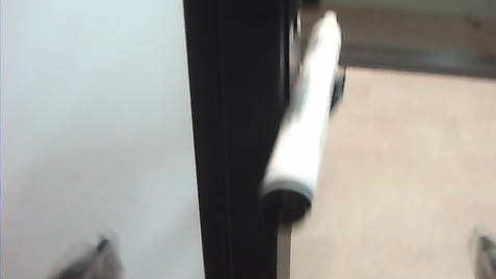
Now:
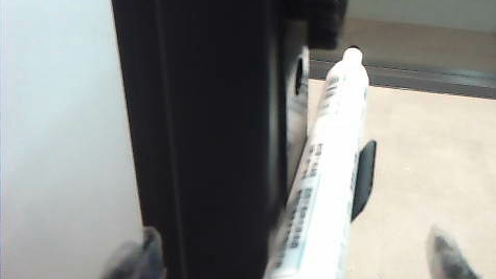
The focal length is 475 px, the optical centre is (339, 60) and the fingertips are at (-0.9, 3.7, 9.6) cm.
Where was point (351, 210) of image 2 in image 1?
[329, 111]
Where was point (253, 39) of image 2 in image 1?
[272, 1]
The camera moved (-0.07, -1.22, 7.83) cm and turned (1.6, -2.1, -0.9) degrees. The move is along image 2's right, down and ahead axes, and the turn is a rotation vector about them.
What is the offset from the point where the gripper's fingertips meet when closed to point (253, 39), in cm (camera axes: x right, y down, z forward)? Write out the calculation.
Same point in image 1: (272, 1)
Lens distortion: small
Corrected for the turn = (272, 1) rotated by (-1.6, 2.1, 0.9) degrees = (291, 14)
Parallax in x = 291 - 253 = 38 px
Pixels from centre = 291 - 339 = -48 px
Depth = (focal length * move right - pixels from centre * move ahead) / parallax = (475 * (-0.07) - (-48) * 7.83) / 38 = (-33.25 - (-375.84)) / 38 = 342.59 / 38 = 9.0 cm
Right of the camera = (x - centre x) * depth / focal length = (253 - 339) * 9.0 / 475 = -1.6 cm
Down from the camera = (y - centre y) * depth / focal length = (39 - 60) * 9.0 / 475 = -0.4 cm
From the fingertips = (right, down, depth) - fingertips = (-1.6, -0.4, 9.0) - (-0.9, 3.7, 9.6) = (-0.7, -4.1, -0.6) cm
If I closed now, would that point be between the fingertips? no
